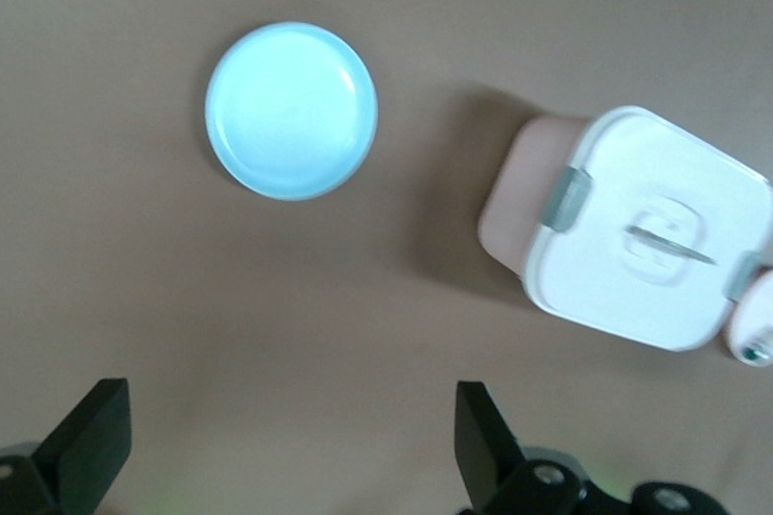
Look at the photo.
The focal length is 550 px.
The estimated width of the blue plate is 189 mm.
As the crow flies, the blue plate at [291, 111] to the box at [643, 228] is 411 mm.
